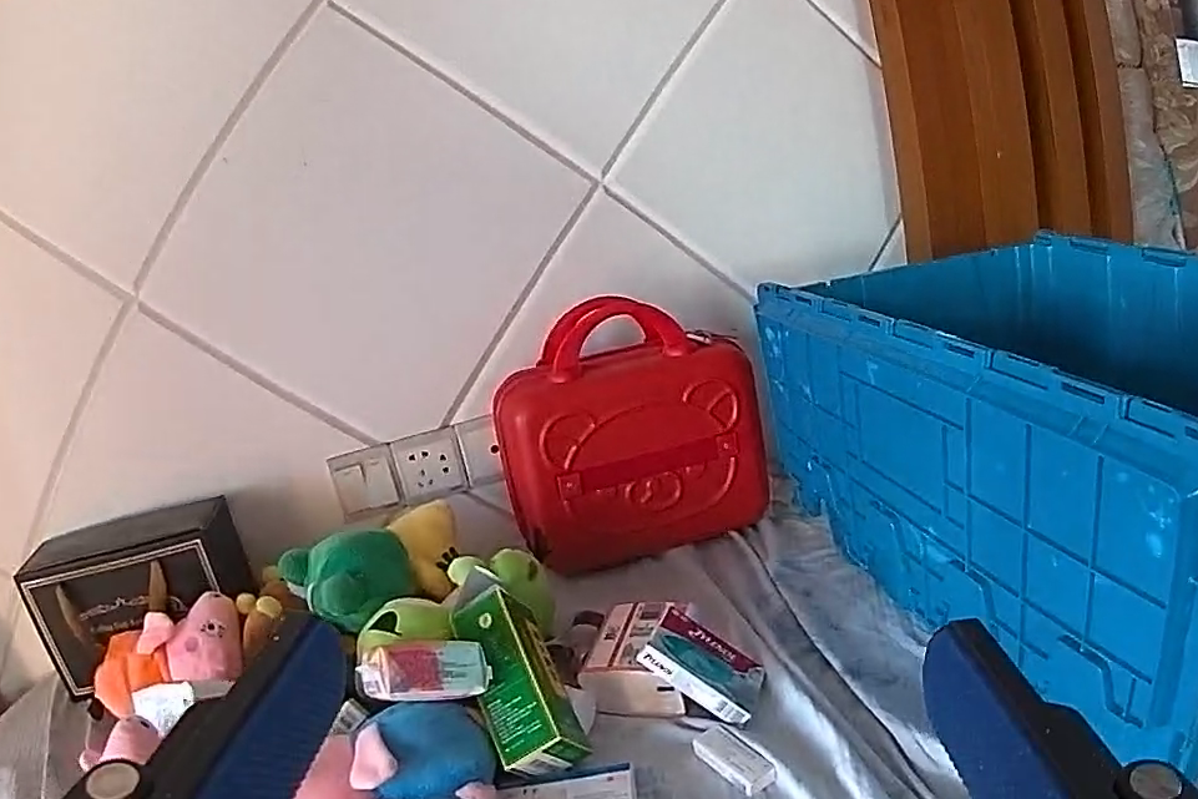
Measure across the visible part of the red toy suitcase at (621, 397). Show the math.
Physical size ≈ 30.2 cm
Edge pixels: (597, 297), (659, 553)
Size in pixels = sqrt((659 - 597)^2 + (553 - 297)^2) = 263 px
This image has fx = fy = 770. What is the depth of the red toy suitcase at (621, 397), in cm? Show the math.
Distance from the camera = focal length * physical size / size in pixels = 770 * 30.2 / 263 = 88.4 cm
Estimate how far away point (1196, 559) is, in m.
0.28
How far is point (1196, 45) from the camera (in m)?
1.04
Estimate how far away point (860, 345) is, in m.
0.58
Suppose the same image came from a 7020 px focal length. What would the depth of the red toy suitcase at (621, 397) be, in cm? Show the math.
Distance from the camera = focal length * physical size / size in pixels = 7020 * 30.2 / 263 = 806.1 cm
